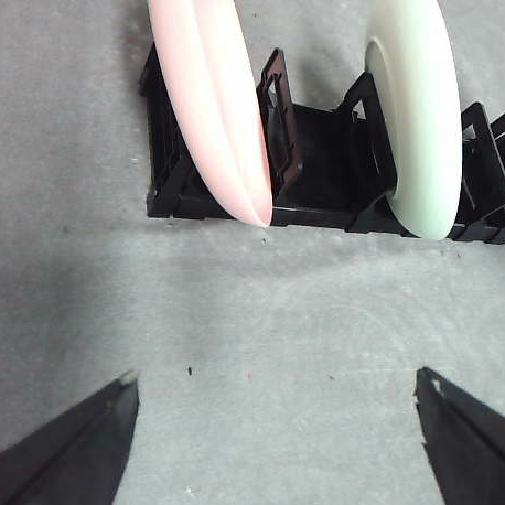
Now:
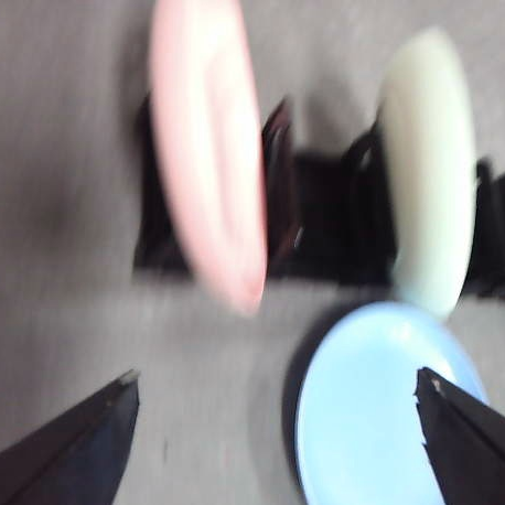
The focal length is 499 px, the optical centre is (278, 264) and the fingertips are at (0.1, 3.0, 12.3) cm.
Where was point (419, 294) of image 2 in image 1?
[418, 221]
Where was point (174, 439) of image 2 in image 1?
[198, 366]
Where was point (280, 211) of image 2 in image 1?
[281, 154]
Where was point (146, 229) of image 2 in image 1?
[157, 172]
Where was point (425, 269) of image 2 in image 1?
[420, 193]
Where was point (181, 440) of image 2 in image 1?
[204, 365]
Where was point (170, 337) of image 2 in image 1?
[188, 275]
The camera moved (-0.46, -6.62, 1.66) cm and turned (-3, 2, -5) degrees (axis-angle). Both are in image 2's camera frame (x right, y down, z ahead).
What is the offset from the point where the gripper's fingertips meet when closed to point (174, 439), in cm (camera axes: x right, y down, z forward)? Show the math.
In image 1: (198, 366)
Lens distortion: small
Without the rotation = (198, 366) rotated by (3, -2, 5) degrees = (173, 332)
Parallax in y = 332 - 439 = -107 px
Pixels from centre = 332 - 264 = 68 px
Depth = (focal length * move down - pixels from centre * move ahead) / parallax = (499 * (-6.62) - 68 * 1.66) / (-107) = (-3303.38 - 112.88) / (-107) = -3416.26 / (-107) = 31.9 cm
Right of the camera = (x - centre x) * depth / focal length = (174 - 278) * 31.9 / 499 = -6.6 cm
Down from the camera = (y - centre y) * depth / focal length = (439 - 264) * 31.9 / 499 = 11.2 cm
From the fingertips = (right, down, depth) - fingertips = (-6.6, 11.2, 31.9) - (0.1, 3.0, 12.3) = (-6.7, 8.2, 19.6) cm
Would closing now pinch that exact spot? no
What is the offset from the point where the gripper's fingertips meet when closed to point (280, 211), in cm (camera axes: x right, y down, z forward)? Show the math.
In image 1: (281, 154)
Lens distortion: small
Without the rotation = (281, 154) rotated by (3, -2, 5) degrees = (274, 126)
Parallax in y = 126 - 211 = -85 px
Pixels from centre = 126 - 264 = -138 px
Depth = (focal length * move down - pixels from centre * move ahead) / parallax = (499 * (-6.62) - (-138) * 1.66) / (-85) = (-3303.38 - (-229.08)) / (-85) = -3074.3 / (-85) = 36.2 cm
Right of the camera = (x - centre x) * depth / focal length = (280 - 278) * 36.2 / 499 = 0.1 cm
Down from the camera = (y - centre y) * depth / focal length = (211 - 264) * 36.2 / 499 = -3.8 cm
From the fingertips = (right, down, depth) - fingertips = (0.1, -3.8, 36.2) - (0.1, 3.0, 12.3) = (0.0, -6.8, 23.9) cm
Would closing now pinch that exact spot? no
